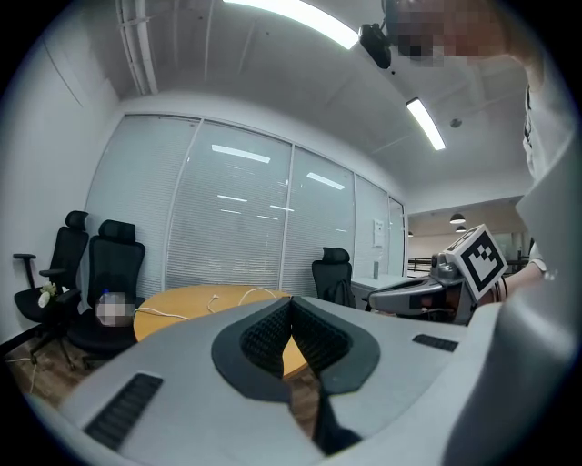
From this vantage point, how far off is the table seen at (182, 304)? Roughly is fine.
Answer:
58 cm from the camera.
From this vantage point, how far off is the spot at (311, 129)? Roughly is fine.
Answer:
171 cm from the camera.
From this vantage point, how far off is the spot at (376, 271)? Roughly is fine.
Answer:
169 cm from the camera.
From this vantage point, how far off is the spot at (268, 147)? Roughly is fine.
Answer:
139 cm from the camera.
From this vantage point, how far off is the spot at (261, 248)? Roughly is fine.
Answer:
127 cm from the camera.
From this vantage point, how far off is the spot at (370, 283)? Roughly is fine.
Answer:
146 cm from the camera.
